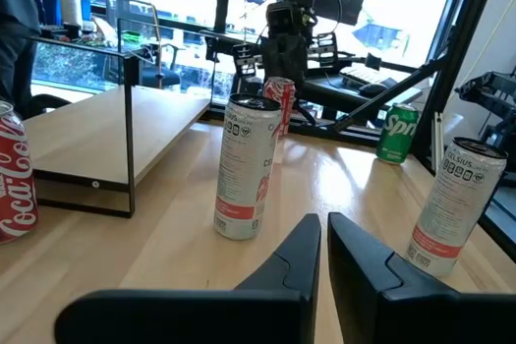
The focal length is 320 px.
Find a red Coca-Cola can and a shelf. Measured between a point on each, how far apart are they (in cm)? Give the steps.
Red Coca-Cola can: pixel (2, 177), depth ≈ 26.9 cm
Shelf: pixel (102, 128), depth ≈ 46.3 cm
Offset across the image ≈ 7.4 cm
Depth offset = 46.3 − 26.9 = 19.4 cm
Distance = √(offset across the image² + depth offset²) = √(7.4² + 19.4²) = 20.8 cm
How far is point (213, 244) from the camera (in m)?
0.35
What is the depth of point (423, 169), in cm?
70.1
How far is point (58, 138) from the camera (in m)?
0.41
